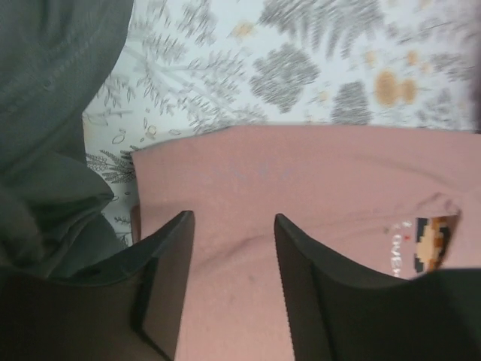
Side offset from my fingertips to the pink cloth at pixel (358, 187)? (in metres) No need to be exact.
Just about 0.13 m right.
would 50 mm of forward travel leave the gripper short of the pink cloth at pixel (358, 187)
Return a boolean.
True
